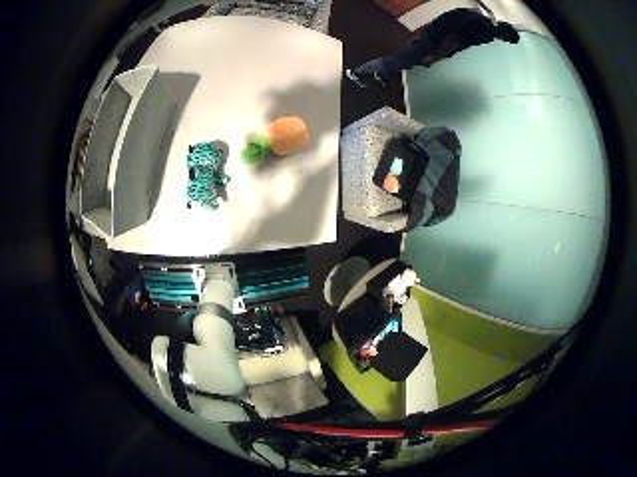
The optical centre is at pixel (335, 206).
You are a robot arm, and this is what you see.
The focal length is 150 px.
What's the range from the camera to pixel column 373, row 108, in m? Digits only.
1.574
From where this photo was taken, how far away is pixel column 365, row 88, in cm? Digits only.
149.5
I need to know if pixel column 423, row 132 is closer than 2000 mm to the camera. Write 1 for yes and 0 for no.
1
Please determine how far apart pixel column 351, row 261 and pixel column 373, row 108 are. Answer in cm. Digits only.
178.2
